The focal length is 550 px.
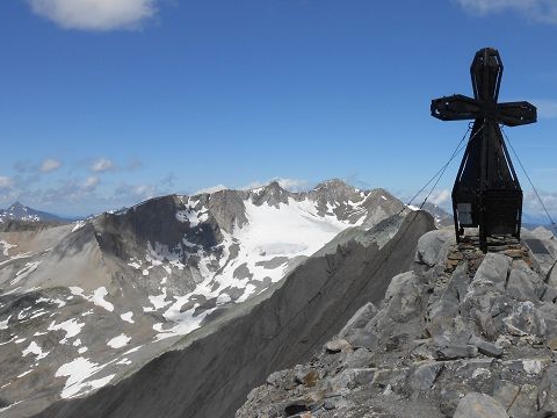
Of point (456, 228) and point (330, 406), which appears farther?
point (456, 228)

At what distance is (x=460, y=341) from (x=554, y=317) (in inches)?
126

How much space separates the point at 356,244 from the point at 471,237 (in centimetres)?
5613

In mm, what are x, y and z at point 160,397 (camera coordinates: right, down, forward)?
(-15374, 24651, 71888)

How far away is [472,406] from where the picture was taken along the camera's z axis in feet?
36.4

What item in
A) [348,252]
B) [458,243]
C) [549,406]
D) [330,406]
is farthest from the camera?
[348,252]

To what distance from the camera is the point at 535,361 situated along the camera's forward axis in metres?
12.7

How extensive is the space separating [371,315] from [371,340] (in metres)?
4.40

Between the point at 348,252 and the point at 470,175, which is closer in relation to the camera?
the point at 470,175

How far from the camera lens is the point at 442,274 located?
2011 centimetres

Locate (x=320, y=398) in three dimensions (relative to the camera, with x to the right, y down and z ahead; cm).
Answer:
(111, 496, 1431)

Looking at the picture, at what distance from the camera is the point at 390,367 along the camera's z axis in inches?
582

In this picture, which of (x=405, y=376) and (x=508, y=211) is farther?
(x=508, y=211)

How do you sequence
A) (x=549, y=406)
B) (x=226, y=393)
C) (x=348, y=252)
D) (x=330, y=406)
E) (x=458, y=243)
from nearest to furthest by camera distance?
(x=549, y=406) < (x=330, y=406) < (x=458, y=243) < (x=226, y=393) < (x=348, y=252)

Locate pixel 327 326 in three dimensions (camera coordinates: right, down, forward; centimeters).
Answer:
(453, 1080, 5023)

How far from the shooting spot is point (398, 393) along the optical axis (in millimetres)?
13213

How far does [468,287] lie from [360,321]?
17.1 ft

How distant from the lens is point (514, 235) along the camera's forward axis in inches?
789

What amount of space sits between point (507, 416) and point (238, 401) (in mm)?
45597

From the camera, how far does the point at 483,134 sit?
20.4m

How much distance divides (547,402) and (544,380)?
24.9 inches

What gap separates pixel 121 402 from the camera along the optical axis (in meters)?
78.0

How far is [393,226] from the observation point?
79.2 metres
